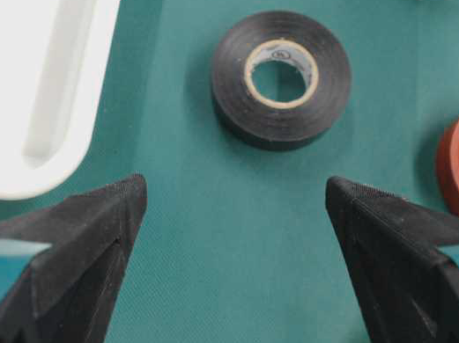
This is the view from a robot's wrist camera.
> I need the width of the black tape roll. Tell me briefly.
69 millimetres wide.
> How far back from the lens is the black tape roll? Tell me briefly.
Somewhere near 282 millimetres.
